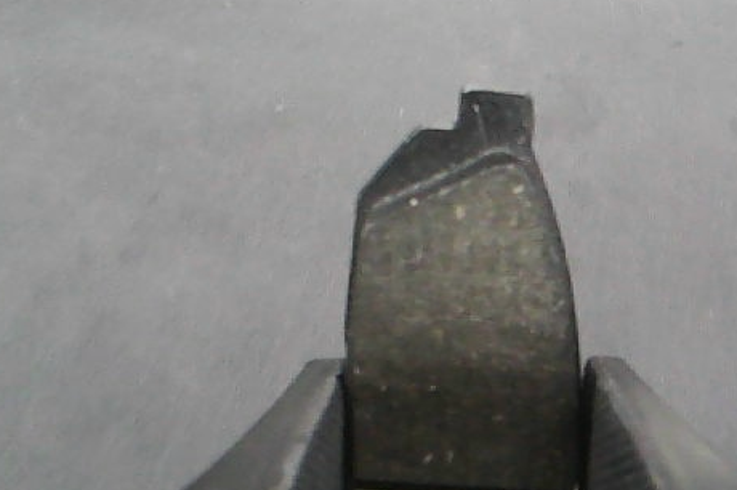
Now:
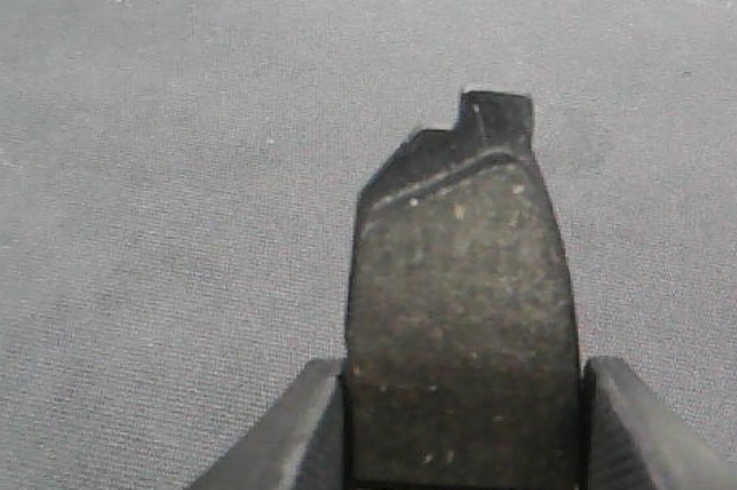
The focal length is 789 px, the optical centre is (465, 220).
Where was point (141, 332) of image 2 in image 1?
[162, 281]
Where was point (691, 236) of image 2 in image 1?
[682, 193]
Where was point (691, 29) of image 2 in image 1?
[682, 3]
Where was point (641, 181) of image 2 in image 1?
[635, 144]
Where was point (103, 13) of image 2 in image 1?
out of view
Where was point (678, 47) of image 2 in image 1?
[670, 19]
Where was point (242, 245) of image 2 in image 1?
[255, 203]
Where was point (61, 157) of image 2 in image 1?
[80, 123]
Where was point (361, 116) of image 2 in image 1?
[366, 84]
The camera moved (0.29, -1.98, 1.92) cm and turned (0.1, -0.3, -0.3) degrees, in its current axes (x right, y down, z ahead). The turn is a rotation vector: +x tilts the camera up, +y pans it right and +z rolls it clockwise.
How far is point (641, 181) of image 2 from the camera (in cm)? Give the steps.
In image 1: (635, 144)
Lens distortion: small
With the camera's turn undone = (635, 144) rotated by (-0.1, 0.3, 0.3) degrees = (640, 146)
Shift in y = 146 - 181 = -35 px
Pixels from centre = 146 - 220 = -74 px
Depth = (focal length * move down - pixels from centre * move ahead) / shift = (789 * (-1.98) - (-74) * 1.92) / (-35) = (-1562.22 - (-142.08)) / (-35) = -1420.14 / (-35) = 40.6 cm
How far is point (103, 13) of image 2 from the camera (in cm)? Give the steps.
In image 1: out of view, so can't triangulate
Depth ~ 50.1 cm
